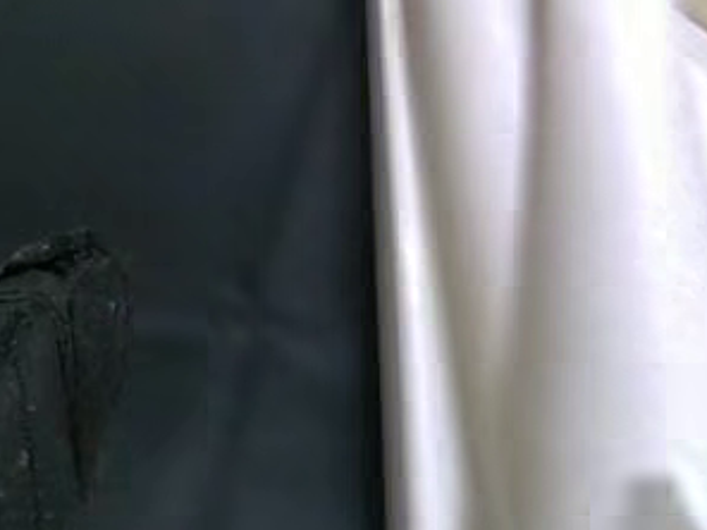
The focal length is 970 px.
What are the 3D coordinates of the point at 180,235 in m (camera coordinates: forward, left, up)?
(0.217, 0.039, 0.007)

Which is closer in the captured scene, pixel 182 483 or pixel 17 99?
pixel 182 483

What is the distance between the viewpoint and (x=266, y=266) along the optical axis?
0.21m

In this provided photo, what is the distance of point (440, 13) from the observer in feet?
0.72

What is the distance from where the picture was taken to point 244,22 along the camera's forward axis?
0.27m

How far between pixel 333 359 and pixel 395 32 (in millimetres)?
81

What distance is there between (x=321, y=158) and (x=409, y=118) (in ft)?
0.11

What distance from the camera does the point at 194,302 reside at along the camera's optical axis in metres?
0.20

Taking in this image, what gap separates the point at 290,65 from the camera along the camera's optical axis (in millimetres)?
260

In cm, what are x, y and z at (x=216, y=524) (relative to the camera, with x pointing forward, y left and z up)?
(17.0, 2.3, -4.3)

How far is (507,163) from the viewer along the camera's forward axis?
19.5 cm

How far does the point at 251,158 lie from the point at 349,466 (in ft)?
0.29

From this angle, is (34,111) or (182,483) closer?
(182,483)

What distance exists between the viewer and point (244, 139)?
0.24 m

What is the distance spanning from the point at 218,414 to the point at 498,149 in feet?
0.25

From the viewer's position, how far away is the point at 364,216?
222 millimetres

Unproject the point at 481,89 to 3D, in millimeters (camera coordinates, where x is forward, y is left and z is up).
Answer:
(202, -27, 37)

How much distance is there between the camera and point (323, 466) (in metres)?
0.18

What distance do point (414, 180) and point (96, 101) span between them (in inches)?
3.81
